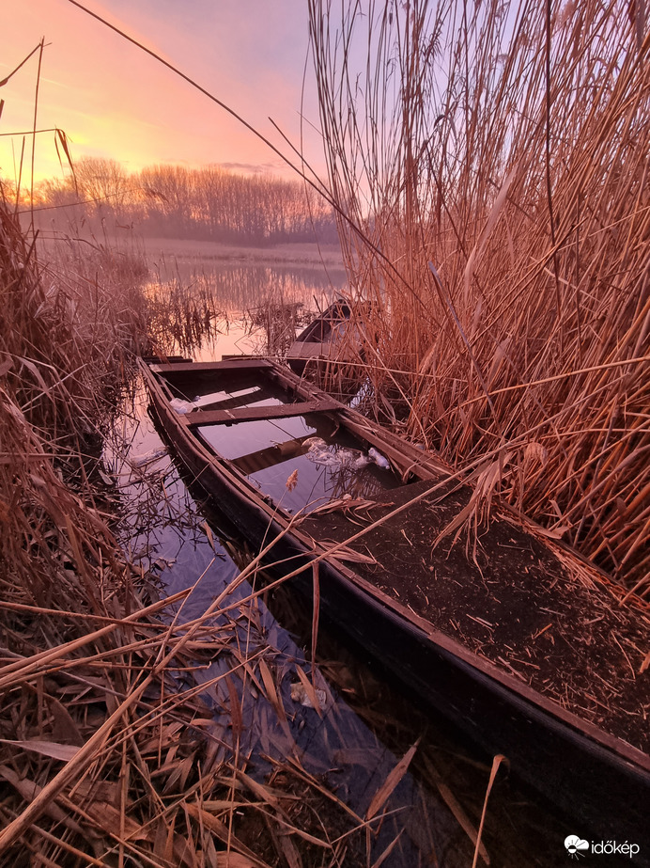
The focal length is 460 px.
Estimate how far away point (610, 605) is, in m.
1.742
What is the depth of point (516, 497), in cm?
217.3
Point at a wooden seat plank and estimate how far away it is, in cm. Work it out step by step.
Location: (259, 412)
Opposite edges: (184, 419), (338, 404)
Span in pixels = sqrt((338 - 184)^2 + (419 - 404)^2) = 155 px
Physical span ≈ 101.7 cm
Depth = focal length * physical span / span in pixels = 460 * 101.7 / 155 = 301.8 cm
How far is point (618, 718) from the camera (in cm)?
146.6
